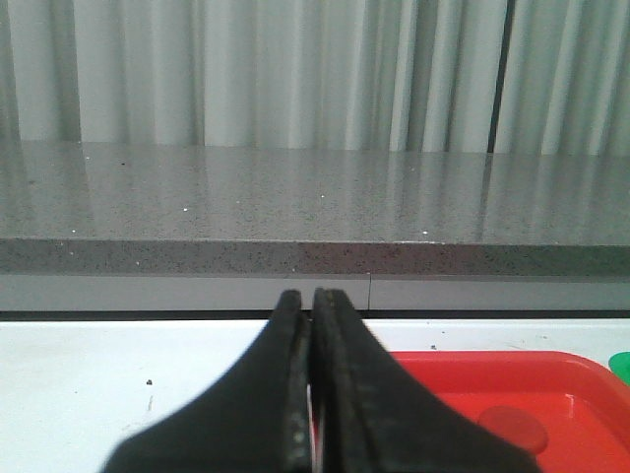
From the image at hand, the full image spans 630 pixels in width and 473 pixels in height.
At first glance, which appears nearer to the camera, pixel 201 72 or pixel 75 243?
pixel 75 243

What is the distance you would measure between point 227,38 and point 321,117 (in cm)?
26.5

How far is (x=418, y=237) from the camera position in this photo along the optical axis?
1.801 ft

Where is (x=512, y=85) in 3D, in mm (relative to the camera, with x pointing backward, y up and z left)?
(-1046, 278, -423)

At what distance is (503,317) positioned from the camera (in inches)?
22.91

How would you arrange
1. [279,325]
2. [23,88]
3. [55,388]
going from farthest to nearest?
1. [23,88]
2. [55,388]
3. [279,325]

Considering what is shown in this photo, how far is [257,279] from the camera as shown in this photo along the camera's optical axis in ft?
1.77

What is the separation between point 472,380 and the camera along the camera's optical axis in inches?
16.94

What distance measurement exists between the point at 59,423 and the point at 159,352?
0.374ft

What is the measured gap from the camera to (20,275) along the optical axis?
523 mm

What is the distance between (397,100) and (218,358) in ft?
2.51

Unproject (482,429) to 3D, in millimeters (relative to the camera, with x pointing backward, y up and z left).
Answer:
(-64, -28, -22)

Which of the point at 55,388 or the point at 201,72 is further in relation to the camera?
the point at 201,72

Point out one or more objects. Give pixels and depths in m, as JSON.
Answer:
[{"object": "red cap", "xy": [514, 431], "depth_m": 0.285}, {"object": "red tray", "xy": [552, 384], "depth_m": 0.434}]

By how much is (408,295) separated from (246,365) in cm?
49.9

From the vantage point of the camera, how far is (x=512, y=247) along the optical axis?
0.54 metres

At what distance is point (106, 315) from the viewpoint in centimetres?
54.6

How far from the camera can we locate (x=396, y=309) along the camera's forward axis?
0.57 m
